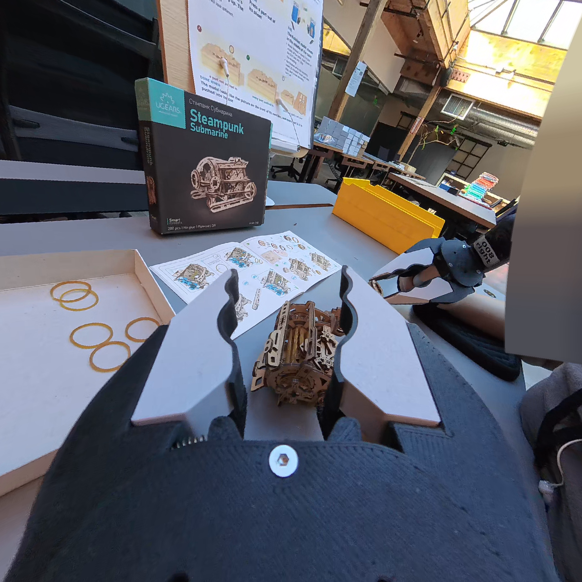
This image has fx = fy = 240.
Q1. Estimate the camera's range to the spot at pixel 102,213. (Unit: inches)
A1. 14.2

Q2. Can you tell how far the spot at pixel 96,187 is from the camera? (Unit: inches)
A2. 15.3

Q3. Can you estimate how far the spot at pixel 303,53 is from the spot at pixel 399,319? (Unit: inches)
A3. 23.9

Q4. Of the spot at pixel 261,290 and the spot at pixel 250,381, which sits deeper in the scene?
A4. spot at pixel 261,290

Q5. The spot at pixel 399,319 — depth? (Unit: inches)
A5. 3.7

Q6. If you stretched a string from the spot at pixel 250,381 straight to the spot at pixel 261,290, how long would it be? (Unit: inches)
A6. 5.3

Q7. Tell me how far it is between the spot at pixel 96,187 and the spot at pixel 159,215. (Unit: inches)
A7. 6.3

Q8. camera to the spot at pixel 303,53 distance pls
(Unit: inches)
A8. 18.7

